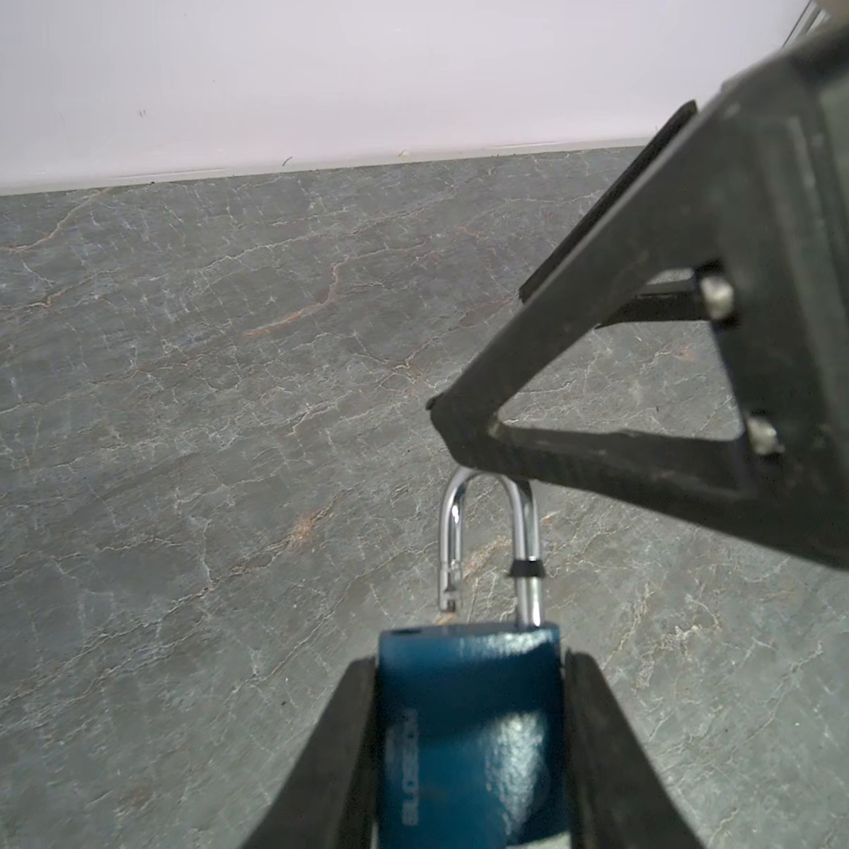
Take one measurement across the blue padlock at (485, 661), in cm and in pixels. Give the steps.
Physical size ~ 3.4 cm
Edges: (378, 661), (560, 661)
Size in the image = 560 - 378 = 182 px
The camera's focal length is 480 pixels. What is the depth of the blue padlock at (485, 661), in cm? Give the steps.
Depth = focal length * physical size / size in the image = 480 * 3.4 / 182 = 9.0 cm
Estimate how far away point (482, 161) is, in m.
0.564
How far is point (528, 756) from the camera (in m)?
0.082
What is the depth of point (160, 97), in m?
0.442
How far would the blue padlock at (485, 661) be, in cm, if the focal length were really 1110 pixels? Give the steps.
Depth = focal length * physical size / size in the image = 1110 * 3.4 / 182 = 20.7 cm
